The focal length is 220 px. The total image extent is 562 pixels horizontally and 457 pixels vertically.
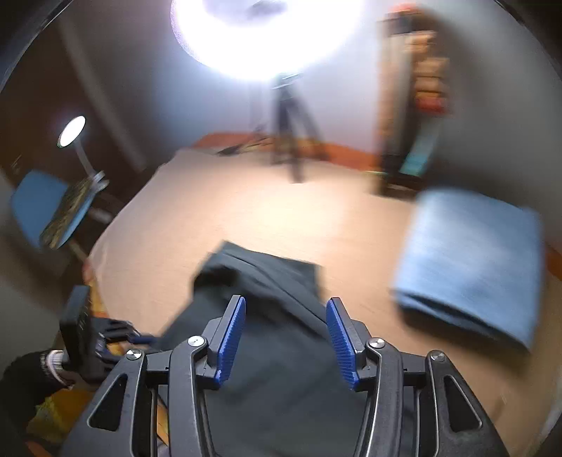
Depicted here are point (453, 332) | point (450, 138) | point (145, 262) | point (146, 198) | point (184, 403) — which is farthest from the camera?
point (146, 198)

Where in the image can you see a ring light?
[266, 31]

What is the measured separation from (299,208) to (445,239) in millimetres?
247

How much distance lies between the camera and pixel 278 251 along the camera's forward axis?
0.333 metres

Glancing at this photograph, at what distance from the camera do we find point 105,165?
4.335ft

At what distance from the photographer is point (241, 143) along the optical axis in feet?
1.927

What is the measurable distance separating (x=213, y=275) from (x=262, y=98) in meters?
0.439

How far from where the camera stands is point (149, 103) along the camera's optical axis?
69.5 cm

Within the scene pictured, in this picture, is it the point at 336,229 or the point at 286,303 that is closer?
the point at 286,303

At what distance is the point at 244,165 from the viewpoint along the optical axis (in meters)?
0.503

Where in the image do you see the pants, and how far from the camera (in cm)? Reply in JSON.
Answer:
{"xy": [266, 281], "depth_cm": 27.8}

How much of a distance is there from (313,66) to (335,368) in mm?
499

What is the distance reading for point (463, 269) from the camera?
203 mm

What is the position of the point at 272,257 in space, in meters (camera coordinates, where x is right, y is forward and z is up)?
(-0.014, 0.307, -0.023)

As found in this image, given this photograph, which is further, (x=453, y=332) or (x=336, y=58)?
(x=336, y=58)

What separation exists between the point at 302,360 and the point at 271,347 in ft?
0.134

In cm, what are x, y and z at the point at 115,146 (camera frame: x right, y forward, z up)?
(-145.6, 134.1, 82.7)

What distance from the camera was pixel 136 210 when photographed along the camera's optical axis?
527 mm

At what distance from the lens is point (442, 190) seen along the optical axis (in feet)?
0.957
